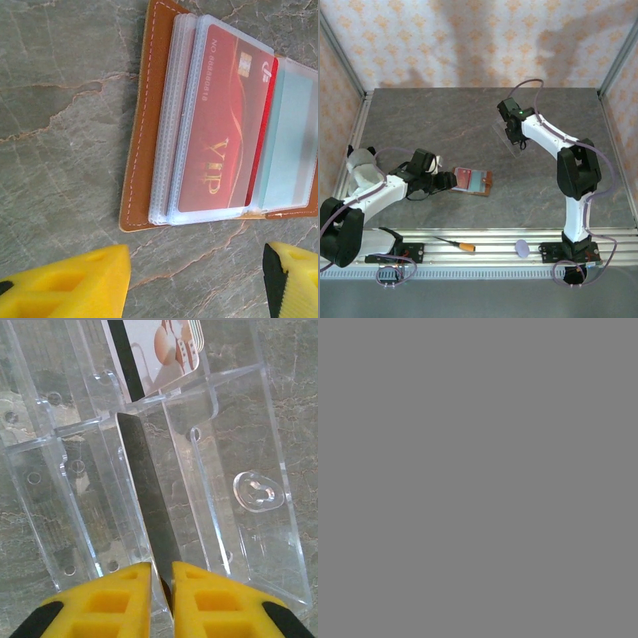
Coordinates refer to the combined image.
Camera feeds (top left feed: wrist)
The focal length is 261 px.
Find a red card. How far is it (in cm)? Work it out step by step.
Location: (216, 132)
Endpoints: (214, 208), (244, 39)
Apparent size = √((244 − 214)² + (208 − 39)²) = 172 px
Physical size ≈ 8.5 cm
Distance from the camera = focal length × physical size / apparent size = 261 × 8.5 / 172 = 12.9 cm
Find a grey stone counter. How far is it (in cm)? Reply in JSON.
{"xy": [50, 99], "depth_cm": 10.0}
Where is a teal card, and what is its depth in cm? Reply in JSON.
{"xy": [295, 139], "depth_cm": 17.0}
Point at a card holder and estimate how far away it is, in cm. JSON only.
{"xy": [138, 159], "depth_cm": 11.4}
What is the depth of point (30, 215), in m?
0.10
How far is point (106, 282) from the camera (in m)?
0.07
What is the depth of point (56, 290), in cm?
7.3
